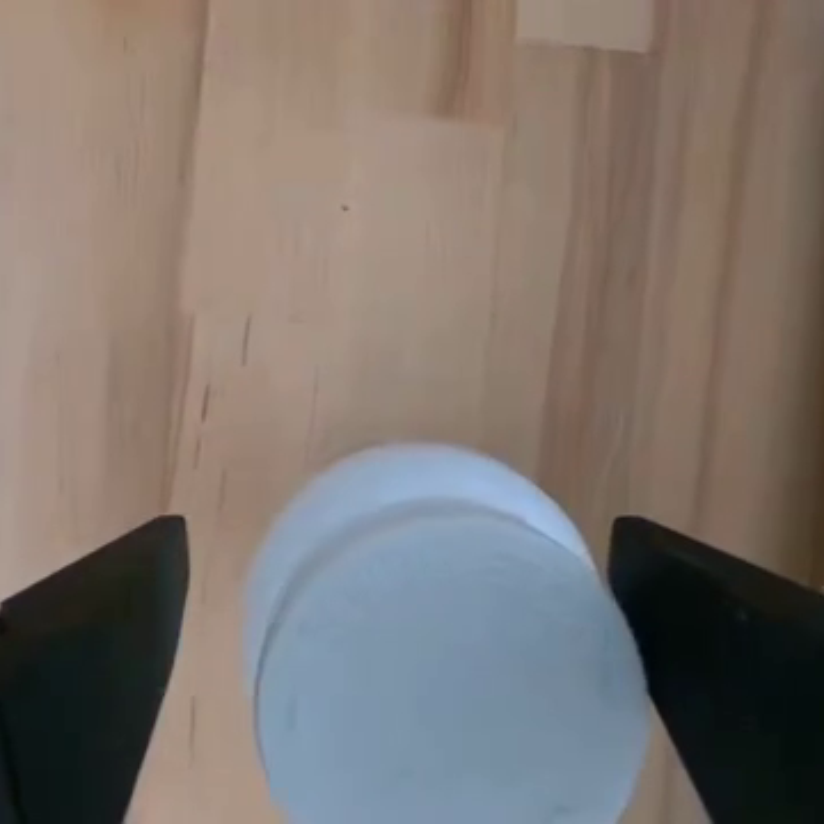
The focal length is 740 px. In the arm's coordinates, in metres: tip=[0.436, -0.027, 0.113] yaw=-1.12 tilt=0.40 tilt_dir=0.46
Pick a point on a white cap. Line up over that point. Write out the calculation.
White cap: pixel (436, 630)
Where the gripper would land: (408, 542)
Offset right in the image ≈ 0.001 m
Offset up in the image ≈ -0.007 m
Image right, in the arm's axes = (cos(yaw), sin(yaw)) = (cos(-1.12), sin(-1.12)) = (0.436, -0.900)
Image up, in the arm's axes = (-sin(yaw), cos(yaw)) = (0.900, 0.436)
Move = offset right × image right + offset up × image up = 0.001 × (0.436, -0.900) + (-0.007) × (0.900, 0.436) = (-0.006, -0.004) m
Target = tip + move = (0.436, -0.027) + (-0.006, -0.004) = (0.430, -0.031) m
Length of the move = √((-0.006)² + (-0.004)²) = 0.007 m
Already lined up (within 0.02 m)? 0.007 < 0.02, so yes
